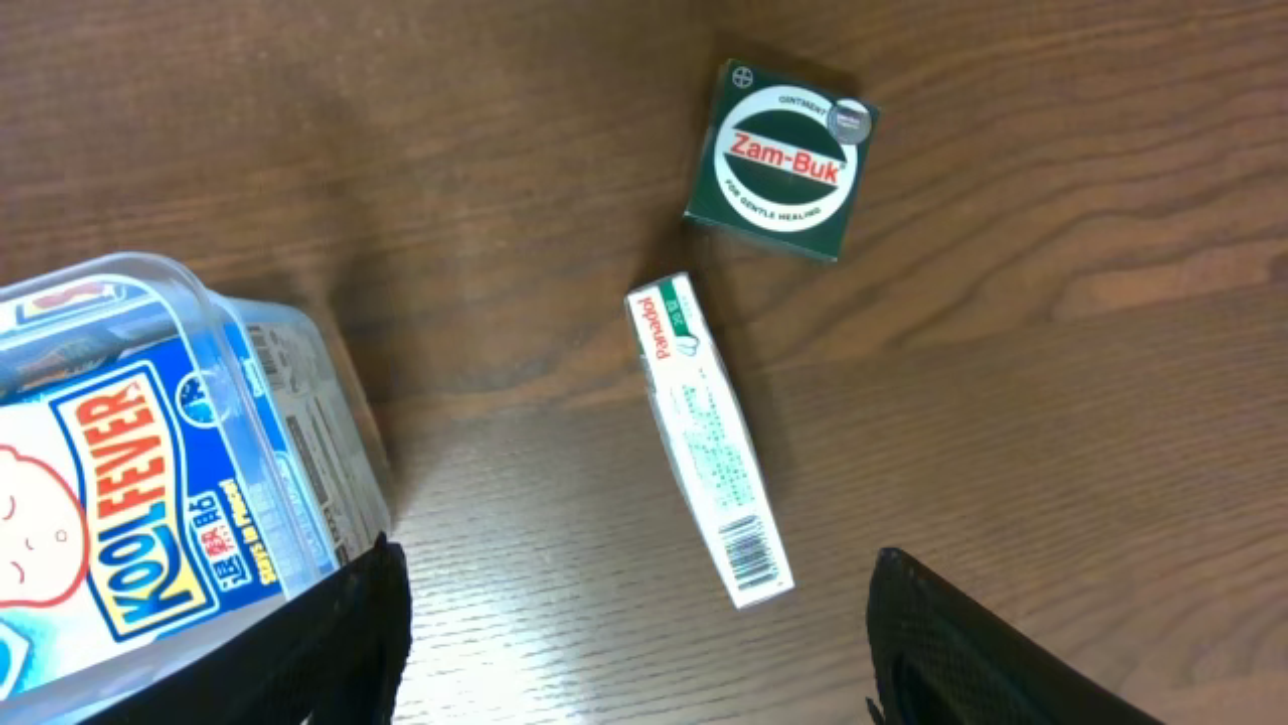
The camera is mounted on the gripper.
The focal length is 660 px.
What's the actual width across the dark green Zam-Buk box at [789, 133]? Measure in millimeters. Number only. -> 61
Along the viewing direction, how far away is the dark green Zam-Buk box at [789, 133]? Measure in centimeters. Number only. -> 25.0
